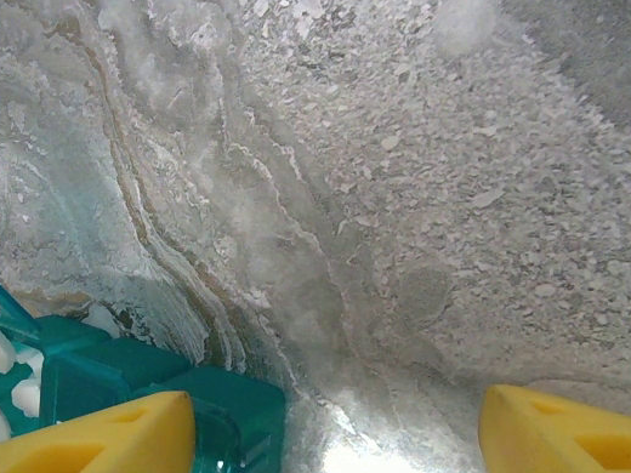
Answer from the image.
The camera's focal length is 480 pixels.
Could you estimate how far the surface at x=456, y=291 is from the camera?

9.5 cm

If I'm looking through this camera, how far away is the pill box seen at x=234, y=426?

9.5 cm

If I'm looking through this camera, how far away is the surface at x=386, y=223?

10.1 cm

Less than 20 cm from the camera: is that where the surface at x=242, y=124 is?

yes

What's the distance between the surface at x=456, y=291 and the pill box seen at x=234, y=426?

5.2 cm

Estimate depth: the surface at x=557, y=192.

8.6 cm

